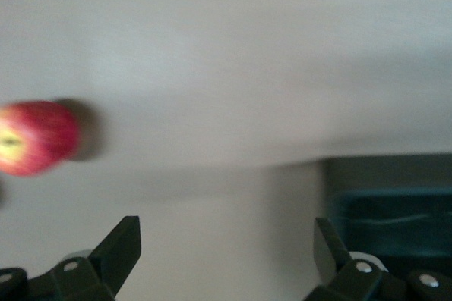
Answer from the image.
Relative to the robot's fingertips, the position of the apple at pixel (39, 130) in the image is higher.
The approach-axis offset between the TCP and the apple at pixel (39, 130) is 10.1 centimetres.
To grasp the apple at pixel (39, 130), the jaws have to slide left.
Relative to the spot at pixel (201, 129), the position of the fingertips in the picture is lower.
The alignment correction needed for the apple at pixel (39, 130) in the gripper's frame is 17.4 centimetres left and 4.6 centimetres up.
